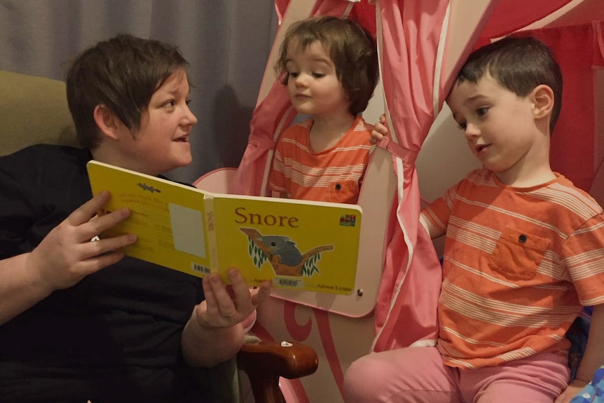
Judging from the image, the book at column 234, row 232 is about 38 cm long.
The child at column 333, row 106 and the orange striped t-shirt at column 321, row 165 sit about 12 cm from each other.
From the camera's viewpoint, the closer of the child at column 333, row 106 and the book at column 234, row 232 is the book.
